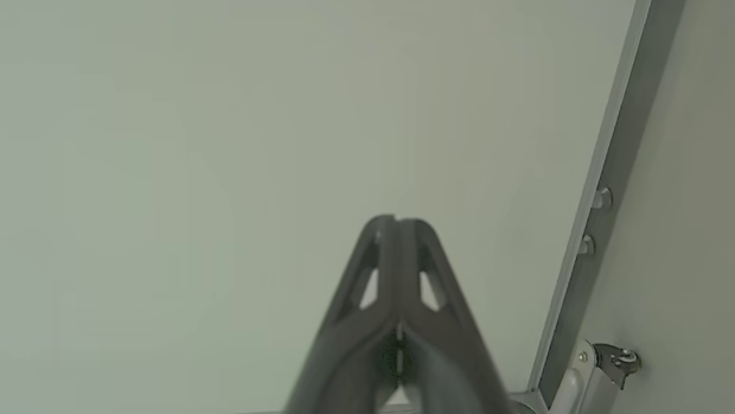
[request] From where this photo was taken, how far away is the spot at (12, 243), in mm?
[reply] around 804mm
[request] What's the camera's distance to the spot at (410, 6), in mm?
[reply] around 705mm
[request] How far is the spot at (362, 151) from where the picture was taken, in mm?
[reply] around 798mm
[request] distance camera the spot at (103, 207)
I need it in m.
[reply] around 0.786m
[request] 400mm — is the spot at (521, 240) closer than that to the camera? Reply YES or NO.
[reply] NO
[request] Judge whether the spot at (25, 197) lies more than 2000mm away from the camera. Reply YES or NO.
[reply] NO
